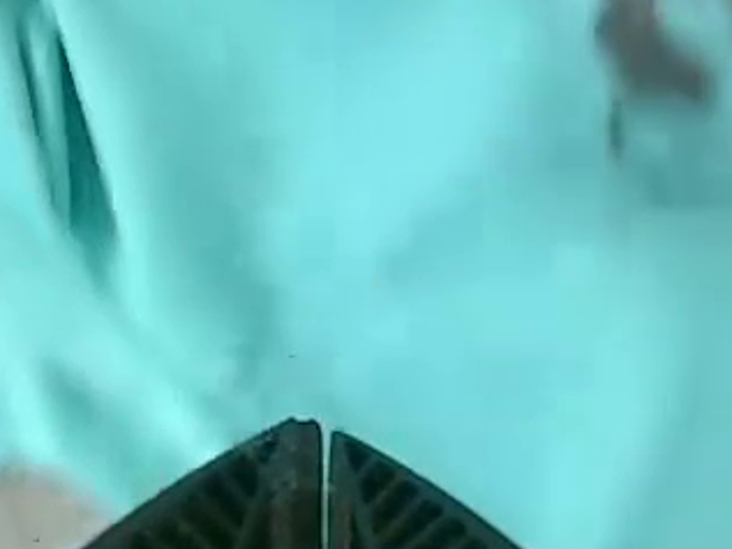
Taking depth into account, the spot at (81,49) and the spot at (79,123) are 1.4 centimeters apart.
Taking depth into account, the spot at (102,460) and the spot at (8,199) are 5.9 centimeters apart.
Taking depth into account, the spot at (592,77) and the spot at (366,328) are 6.3 centimeters apart.
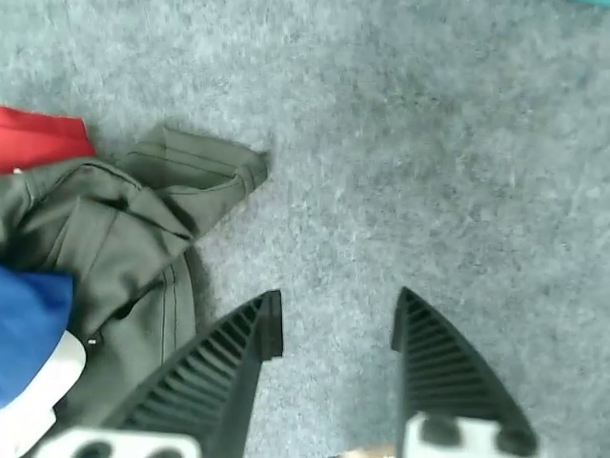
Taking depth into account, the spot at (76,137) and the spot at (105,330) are 10.7 centimeters apart.
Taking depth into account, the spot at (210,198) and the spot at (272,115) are 6.2 centimeters apart.
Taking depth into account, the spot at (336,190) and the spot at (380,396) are 12.4 centimeters apart.
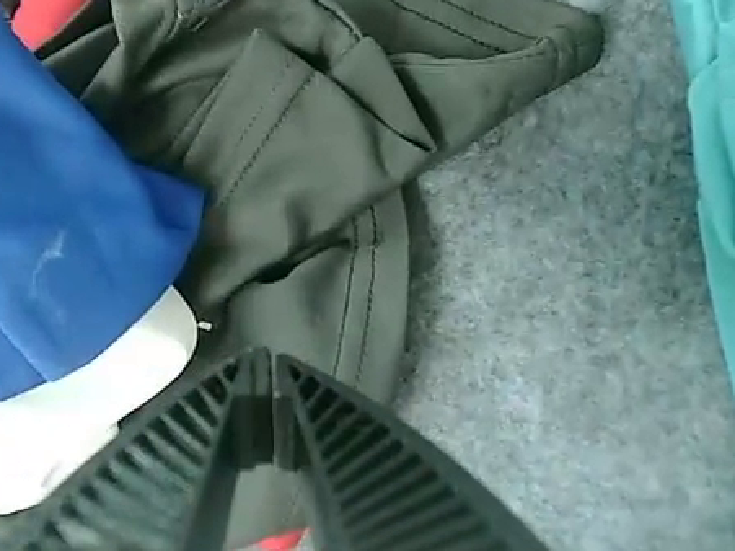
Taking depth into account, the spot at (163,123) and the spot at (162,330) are 5.8 centimeters apart.
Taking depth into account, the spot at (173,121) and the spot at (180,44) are 2.2 centimeters apart.
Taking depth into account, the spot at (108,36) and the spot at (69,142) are 3.4 centimeters apart.
